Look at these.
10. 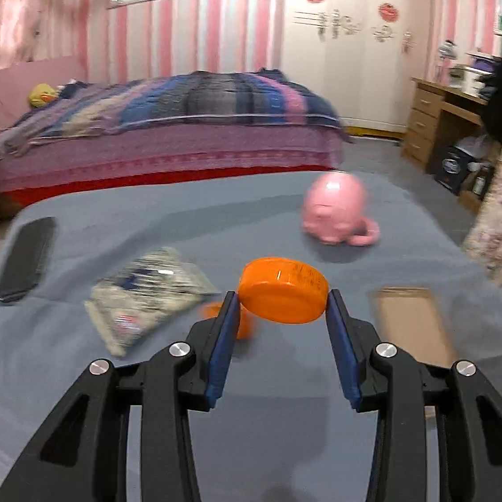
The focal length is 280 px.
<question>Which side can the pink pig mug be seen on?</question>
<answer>right</answer>
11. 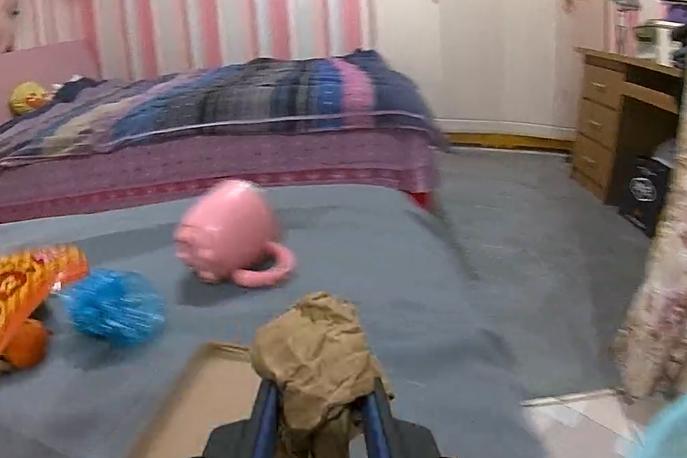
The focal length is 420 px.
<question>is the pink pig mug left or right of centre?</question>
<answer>left</answer>
